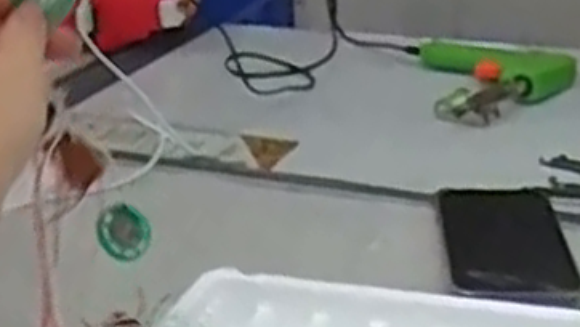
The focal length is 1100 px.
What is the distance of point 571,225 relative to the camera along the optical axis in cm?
74.6

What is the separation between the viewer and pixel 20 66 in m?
0.446

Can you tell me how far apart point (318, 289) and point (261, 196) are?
215 millimetres

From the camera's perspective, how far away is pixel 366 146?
939 mm

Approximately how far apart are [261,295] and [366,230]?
166 millimetres

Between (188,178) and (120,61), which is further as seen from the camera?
(120,61)

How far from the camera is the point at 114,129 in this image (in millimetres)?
1004

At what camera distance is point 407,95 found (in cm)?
104.3

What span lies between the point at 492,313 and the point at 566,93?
18.05 inches

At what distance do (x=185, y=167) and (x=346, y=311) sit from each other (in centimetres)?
31.7

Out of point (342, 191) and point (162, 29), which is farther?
point (162, 29)

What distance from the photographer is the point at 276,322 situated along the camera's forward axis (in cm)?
60.3

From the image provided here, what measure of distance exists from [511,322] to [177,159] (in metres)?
0.396

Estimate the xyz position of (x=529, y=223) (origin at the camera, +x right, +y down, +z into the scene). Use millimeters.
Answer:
(159, 40, 747)

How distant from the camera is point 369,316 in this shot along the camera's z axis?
1.990 feet

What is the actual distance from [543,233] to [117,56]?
593 millimetres

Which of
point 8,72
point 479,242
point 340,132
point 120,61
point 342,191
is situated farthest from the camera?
point 120,61

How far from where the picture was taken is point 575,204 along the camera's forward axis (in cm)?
78.0

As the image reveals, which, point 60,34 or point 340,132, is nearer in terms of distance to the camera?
point 60,34

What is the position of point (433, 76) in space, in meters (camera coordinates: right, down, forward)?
(0.140, -0.085, 1.088)

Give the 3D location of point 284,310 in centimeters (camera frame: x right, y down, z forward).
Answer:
(-0.3, 8.1, 61.2)

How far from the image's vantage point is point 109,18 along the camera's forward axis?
1194 mm

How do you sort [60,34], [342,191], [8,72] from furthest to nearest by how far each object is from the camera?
[342,191], [60,34], [8,72]
